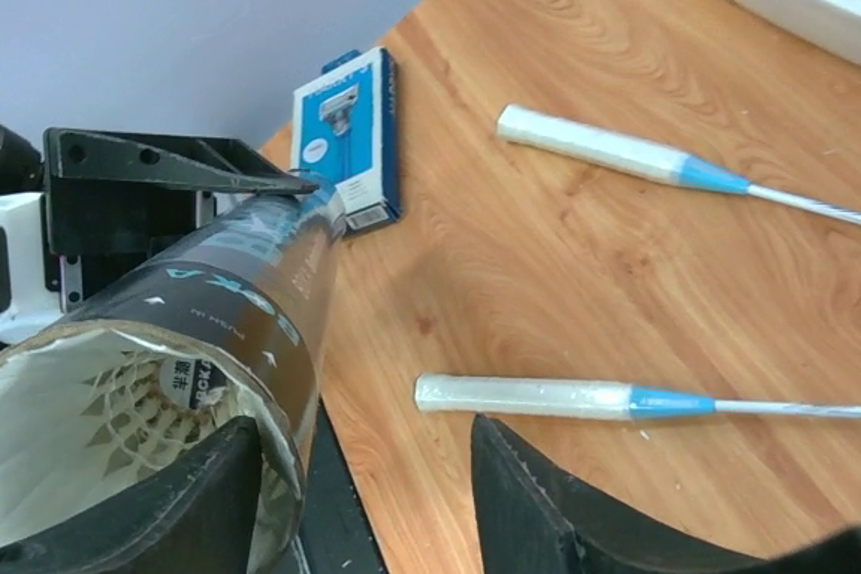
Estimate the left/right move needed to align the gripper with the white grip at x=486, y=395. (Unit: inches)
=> 3.6 inches to the right
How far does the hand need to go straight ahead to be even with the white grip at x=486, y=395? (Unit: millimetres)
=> Approximately 195 millimetres
